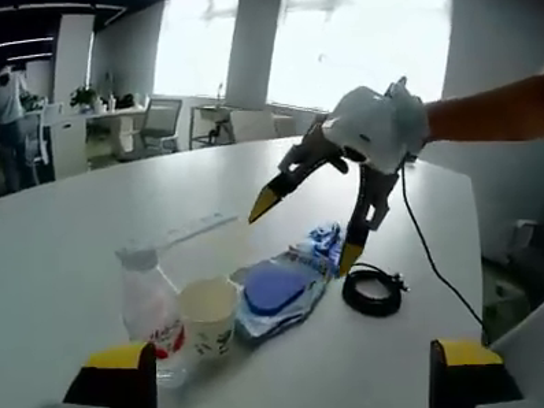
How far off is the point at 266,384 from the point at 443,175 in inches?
64.85

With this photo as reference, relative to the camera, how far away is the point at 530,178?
1665 millimetres

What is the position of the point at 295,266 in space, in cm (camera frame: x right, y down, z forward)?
(4.1, 11.0, 50.0)

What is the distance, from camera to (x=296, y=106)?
2927 mm

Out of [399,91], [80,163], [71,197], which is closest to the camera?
[399,91]

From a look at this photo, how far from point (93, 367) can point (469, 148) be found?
261.7 cm

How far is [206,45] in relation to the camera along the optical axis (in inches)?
135.26

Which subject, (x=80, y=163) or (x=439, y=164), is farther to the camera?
(x=80, y=163)

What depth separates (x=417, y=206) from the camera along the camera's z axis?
3.010 feet

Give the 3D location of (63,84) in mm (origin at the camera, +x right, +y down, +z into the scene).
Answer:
(-4029, -2333, 4113)

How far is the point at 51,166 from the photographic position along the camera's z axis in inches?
92.06

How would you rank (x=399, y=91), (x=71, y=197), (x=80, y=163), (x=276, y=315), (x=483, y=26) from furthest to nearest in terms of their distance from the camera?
(x=80, y=163), (x=483, y=26), (x=71, y=197), (x=276, y=315), (x=399, y=91)

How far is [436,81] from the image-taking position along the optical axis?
2.024 metres

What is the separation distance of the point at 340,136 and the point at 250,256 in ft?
1.171

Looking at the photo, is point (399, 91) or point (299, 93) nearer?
point (399, 91)

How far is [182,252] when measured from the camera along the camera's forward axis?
0.522m

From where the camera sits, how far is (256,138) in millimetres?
1780

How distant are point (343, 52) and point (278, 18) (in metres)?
0.882

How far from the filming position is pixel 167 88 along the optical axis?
4016mm

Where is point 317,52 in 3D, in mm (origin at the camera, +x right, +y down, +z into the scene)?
(434, -1553, 2636)

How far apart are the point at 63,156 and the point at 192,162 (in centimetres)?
235.5

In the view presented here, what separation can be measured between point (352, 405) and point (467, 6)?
282.1 cm

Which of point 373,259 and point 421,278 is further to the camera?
point 373,259
